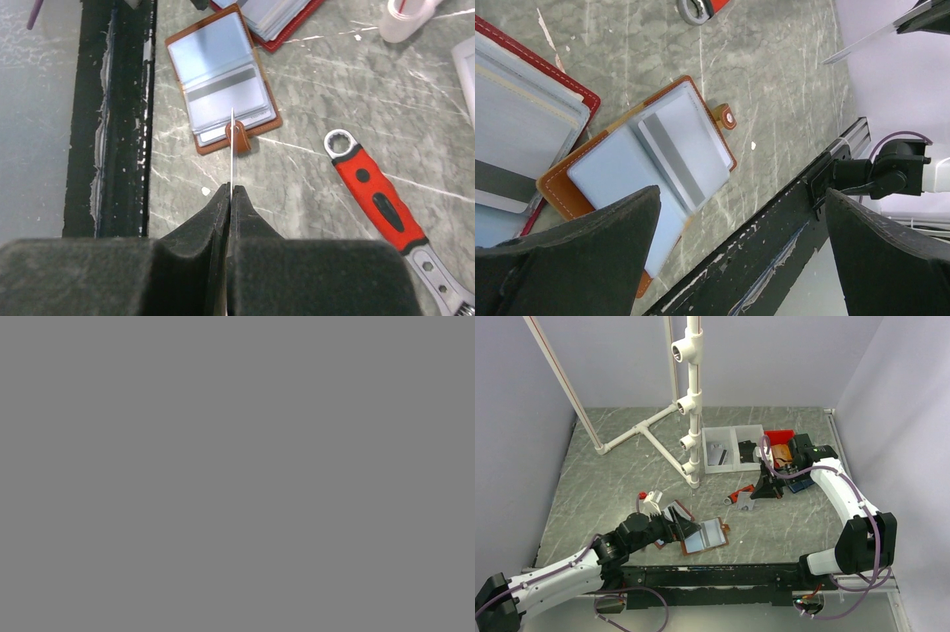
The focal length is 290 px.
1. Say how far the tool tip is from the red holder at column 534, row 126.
117 millimeters
